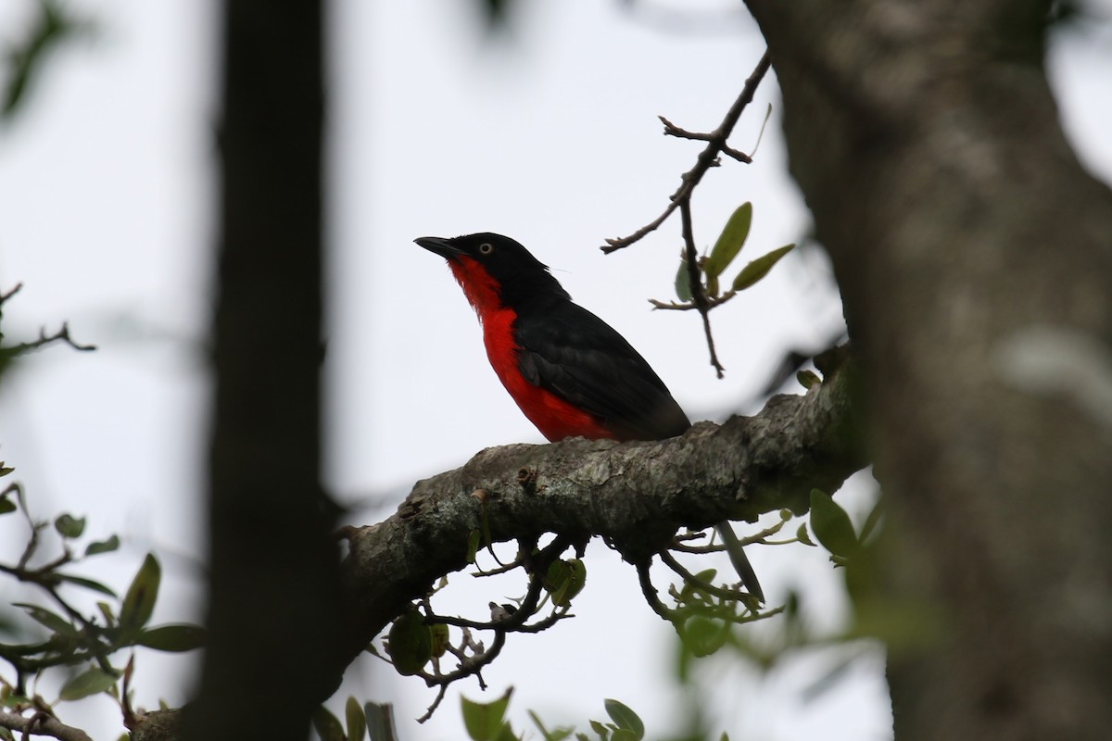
Q1. Which is closer to the camera if you compare the bird at 563,356 and pixel 973,124?
A1. pixel 973,124

Q2. What distance is pixel 1037,107 from the camera at in cm? Digits only.
A2. 30.7

Q3. Pixel 608,383 farther than pixel 247,277 by in cm? Digits only.
A3. 38.3

Q4. Based on this photo, what's the distance between the bird at 563,356 and pixel 247,277 in cm? Digits only.
A4. 39.5

Q5. Please compute the straight-line distance between pixel 608,383 and pixel 973,124. In cm, please. Digits only.
A5. 38.9

